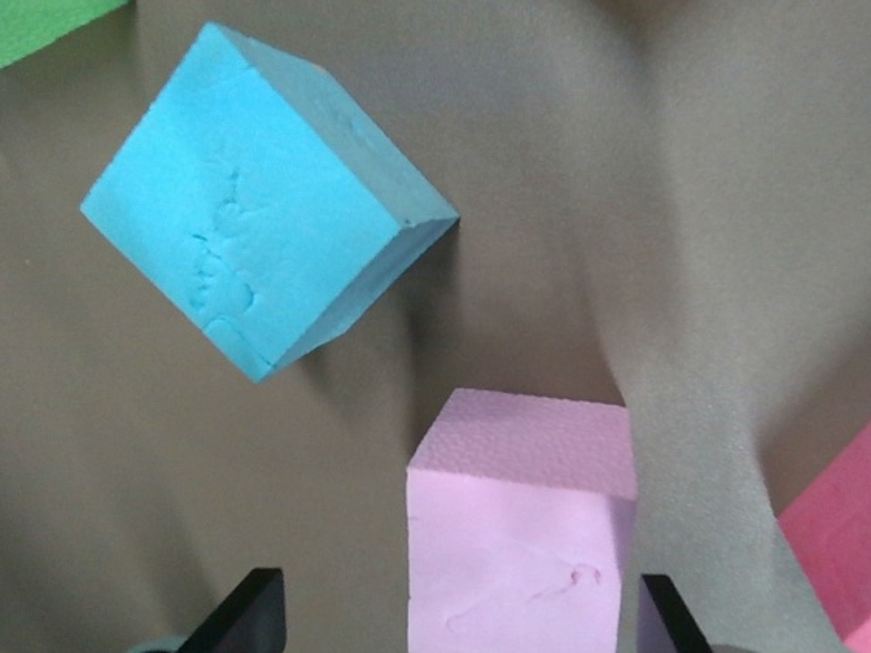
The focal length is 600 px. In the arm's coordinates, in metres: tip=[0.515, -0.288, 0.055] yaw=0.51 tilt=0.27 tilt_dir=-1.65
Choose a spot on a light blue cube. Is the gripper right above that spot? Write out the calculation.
Light blue cube: at (256, 194)
Going straight down, the gripper lands at: (463, 599)
Offset right in the picture: about -0.046 m
Offset up in the picture: about 0.109 m
Picture right, in the arm's axes = (cos(yaw), sin(yaw)) = (cos(0.51), sin(0.51)) = (0.873, 0.488)
Picture up, in the arm's axes = (-sin(yaw), cos(yaw)) = (-0.488, 0.873)
Move = offset right * picture right + offset up * picture up = -0.046 * (0.873, 0.488) + 0.109 * (-0.488, 0.873) = (-0.093, 0.073) m
Target = tip + move = (0.515, -0.288) + (-0.093, 0.073) = (0.422, -0.215) m
Length of the move = sqrt((-0.093)^2 + 0.073^2) = 0.118 m
Lined up (within 0.02 m)? 0.118 >= 0.02, so no
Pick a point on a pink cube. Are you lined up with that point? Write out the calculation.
Pink cube: at (523, 542)
Going straight down, the gripper lands at: (463, 599)
Offset right in the picture: about 0.017 m
Offset up in the picture: about 0.020 m
Picture right, in the arm's axes = (cos(yaw), sin(yaw)) = (cos(0.51), sin(0.51)) = (0.873, 0.488)
Picture up, in the arm's axes = (-sin(yaw), cos(yaw)) = (-0.488, 0.873)
Move = offset right * picture right + offset up * picture up = 0.017 * (0.873, 0.488) + 0.020 * (-0.488, 0.873) = (0.005, 0.026) m
Target = tip + move = (0.515, -0.288) + (0.005, 0.026) = (0.520, -0.262) m
Length of the move = sqrt(0.005^2 + 0.026^2) = 0.026 m
Lined up (within 0.02 m)? 0.026 >= 0.02, so no
